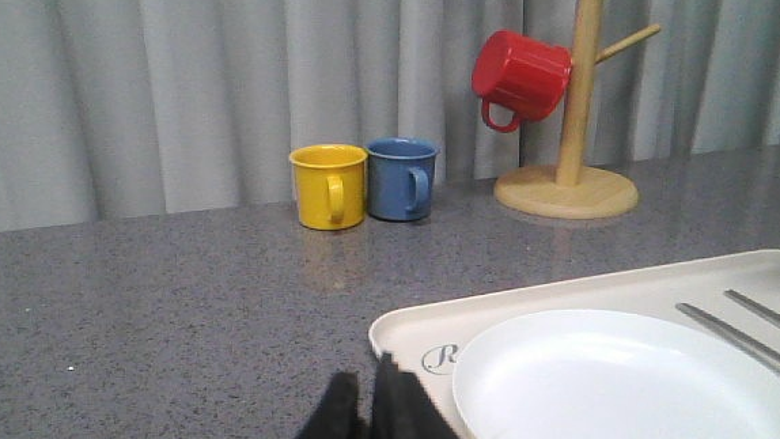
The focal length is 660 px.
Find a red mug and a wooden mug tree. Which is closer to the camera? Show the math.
Red mug: at (519, 72), depth ~ 61.9 cm
Wooden mug tree: at (568, 189), depth ~ 71.0 cm
Compare the depths: 61.9 < 71.0
Closer: red mug
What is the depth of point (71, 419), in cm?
38.6
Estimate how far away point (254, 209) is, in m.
0.705
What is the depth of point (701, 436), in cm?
35.6
